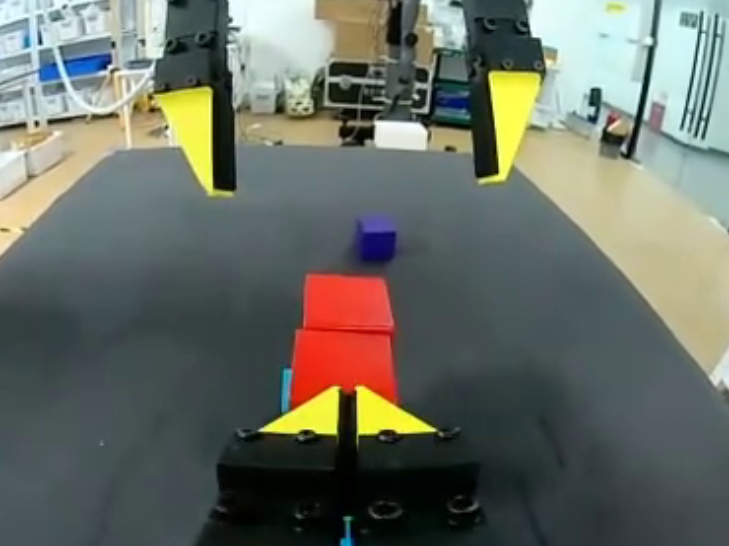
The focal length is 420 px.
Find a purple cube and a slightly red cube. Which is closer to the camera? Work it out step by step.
Purple cube: pixel (375, 229), depth ≈ 37.3 cm
Slightly red cube: pixel (339, 302), depth ≈ 14.4 cm
Comparison: 14.4 < 37.3
Answer: slightly red cube
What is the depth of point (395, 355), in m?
0.283
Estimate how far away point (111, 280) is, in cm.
32.1
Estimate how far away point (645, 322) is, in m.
0.319
